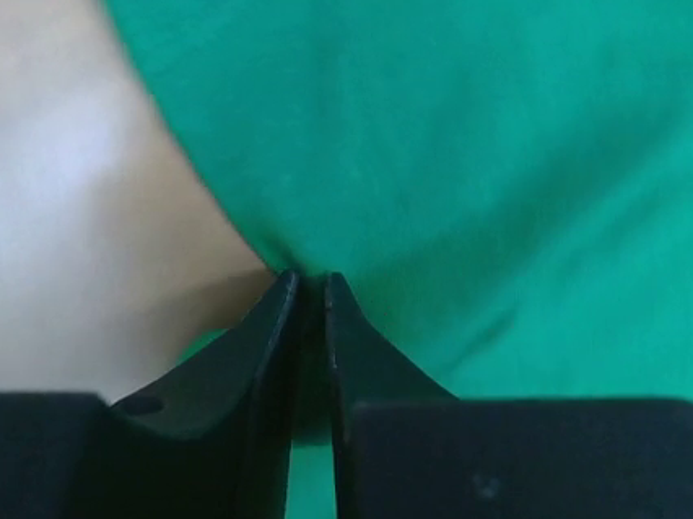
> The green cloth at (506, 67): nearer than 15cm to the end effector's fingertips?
yes
